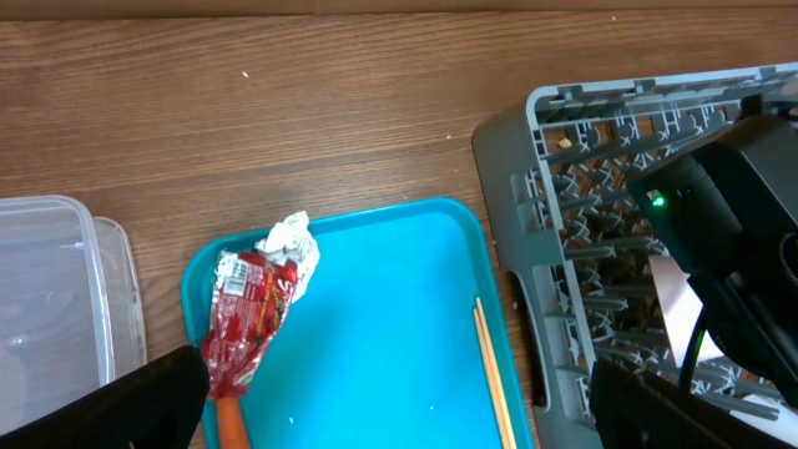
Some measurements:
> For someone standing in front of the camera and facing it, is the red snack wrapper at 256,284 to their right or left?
right
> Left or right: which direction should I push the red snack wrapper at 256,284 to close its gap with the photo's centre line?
right
